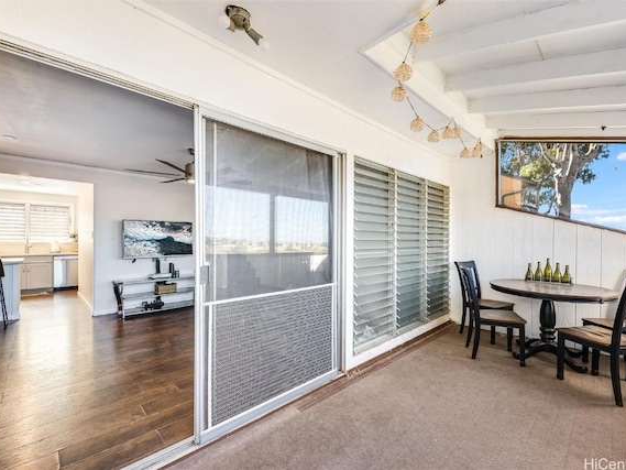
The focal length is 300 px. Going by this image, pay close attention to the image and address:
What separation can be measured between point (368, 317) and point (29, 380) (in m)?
3.20

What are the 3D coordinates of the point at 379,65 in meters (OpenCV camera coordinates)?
(0.45, -1.16, 2.07)

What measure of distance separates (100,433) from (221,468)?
3.14 feet

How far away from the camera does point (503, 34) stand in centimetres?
191

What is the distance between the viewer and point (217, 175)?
1.98 meters

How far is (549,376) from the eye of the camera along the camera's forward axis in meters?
2.80

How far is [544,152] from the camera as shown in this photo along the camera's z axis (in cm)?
388

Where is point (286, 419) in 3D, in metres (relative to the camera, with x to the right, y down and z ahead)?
(-0.18, 1.31, 2.17)

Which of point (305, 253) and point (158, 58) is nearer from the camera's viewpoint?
point (158, 58)

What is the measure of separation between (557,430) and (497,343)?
5.90 ft

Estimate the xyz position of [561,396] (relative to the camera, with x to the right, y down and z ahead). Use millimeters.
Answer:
(2048, 1330, 2439)

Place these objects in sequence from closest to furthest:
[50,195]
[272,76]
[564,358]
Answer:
[272,76] → [564,358] → [50,195]

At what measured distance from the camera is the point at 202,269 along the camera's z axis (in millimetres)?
1901

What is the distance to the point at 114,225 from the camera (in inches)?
213

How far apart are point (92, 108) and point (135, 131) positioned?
60 cm

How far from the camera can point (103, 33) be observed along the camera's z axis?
60.0 inches

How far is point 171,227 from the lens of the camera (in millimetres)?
5982

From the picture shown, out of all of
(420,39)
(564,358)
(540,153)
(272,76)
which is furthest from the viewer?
(540,153)

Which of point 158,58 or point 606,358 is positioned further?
point 606,358

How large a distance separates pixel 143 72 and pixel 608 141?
4.66 m

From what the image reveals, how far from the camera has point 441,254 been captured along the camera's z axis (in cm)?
441

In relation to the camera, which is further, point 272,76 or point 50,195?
point 50,195

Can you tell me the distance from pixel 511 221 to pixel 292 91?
346 centimetres
